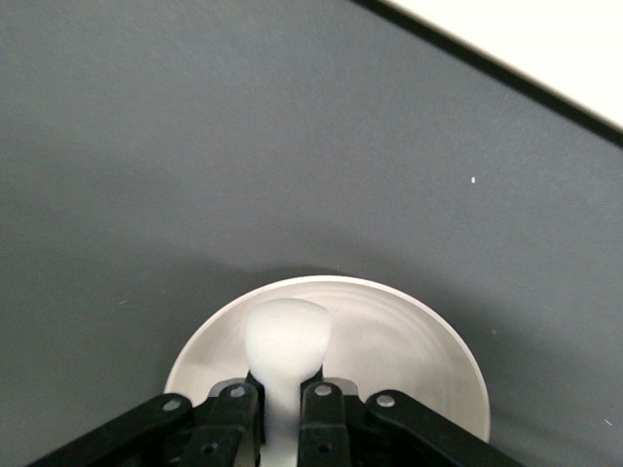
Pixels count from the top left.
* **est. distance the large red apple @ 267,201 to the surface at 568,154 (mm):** not in the image
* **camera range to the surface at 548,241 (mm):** 233
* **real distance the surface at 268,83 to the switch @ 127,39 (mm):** not in frame
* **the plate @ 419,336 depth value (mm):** 228
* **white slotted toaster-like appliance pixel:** not visible
